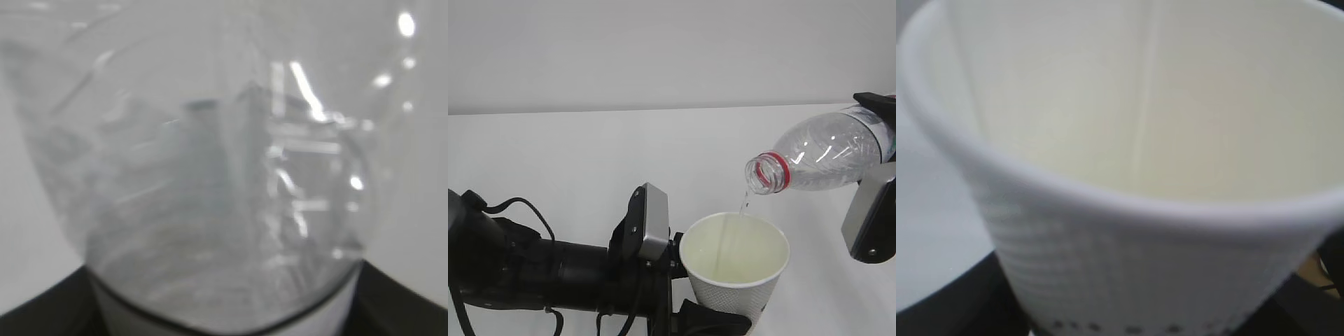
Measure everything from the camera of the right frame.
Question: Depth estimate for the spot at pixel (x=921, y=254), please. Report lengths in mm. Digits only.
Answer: 226

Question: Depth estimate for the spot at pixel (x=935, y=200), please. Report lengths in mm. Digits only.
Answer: 265

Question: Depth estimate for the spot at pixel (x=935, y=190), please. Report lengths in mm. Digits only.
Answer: 273

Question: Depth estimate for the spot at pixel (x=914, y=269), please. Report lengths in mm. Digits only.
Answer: 216

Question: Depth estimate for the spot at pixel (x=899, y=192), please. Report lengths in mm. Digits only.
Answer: 266

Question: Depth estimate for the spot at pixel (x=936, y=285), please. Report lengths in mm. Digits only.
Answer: 210

